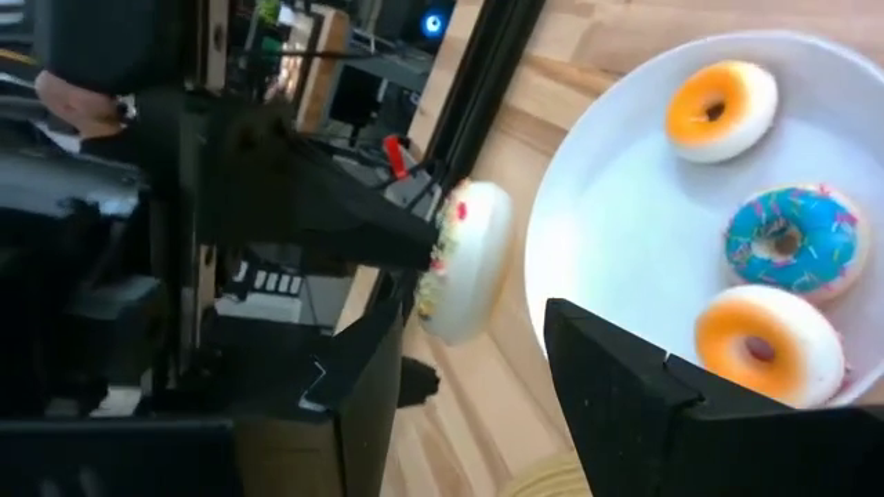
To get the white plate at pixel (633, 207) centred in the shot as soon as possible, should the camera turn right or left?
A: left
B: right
B
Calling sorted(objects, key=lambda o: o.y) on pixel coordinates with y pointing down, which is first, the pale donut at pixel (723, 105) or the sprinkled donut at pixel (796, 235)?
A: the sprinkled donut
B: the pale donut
B
